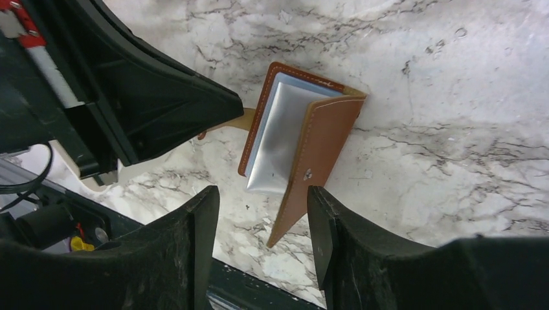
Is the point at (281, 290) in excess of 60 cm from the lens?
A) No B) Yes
A
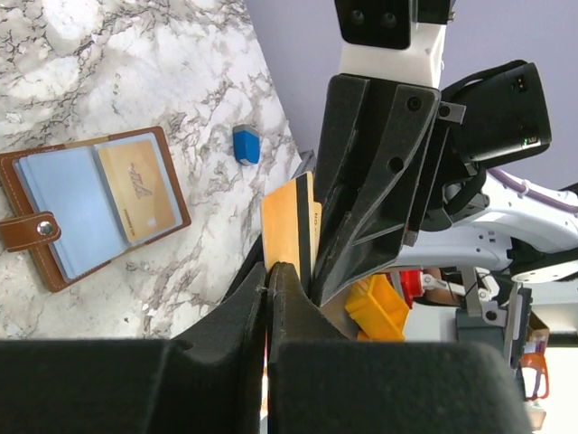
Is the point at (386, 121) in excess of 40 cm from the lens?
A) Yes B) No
B
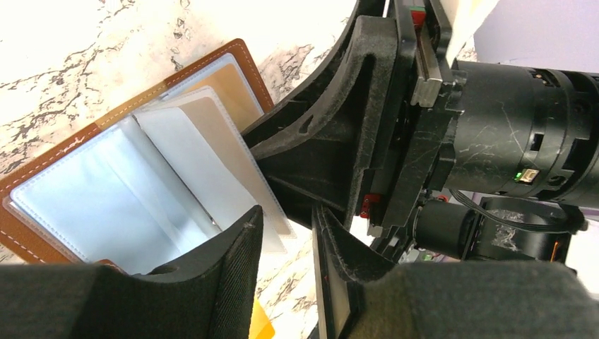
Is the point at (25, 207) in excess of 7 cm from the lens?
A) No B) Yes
B
